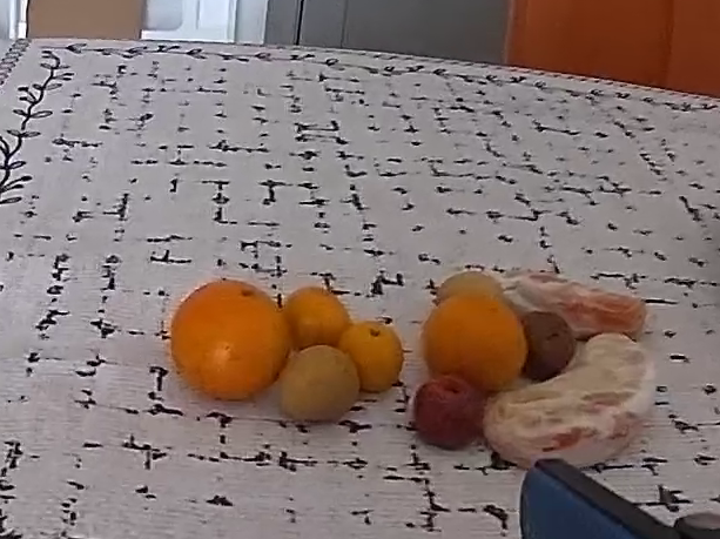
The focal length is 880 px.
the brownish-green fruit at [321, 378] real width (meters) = 0.03
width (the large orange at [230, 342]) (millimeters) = 40
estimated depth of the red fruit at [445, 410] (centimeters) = 28
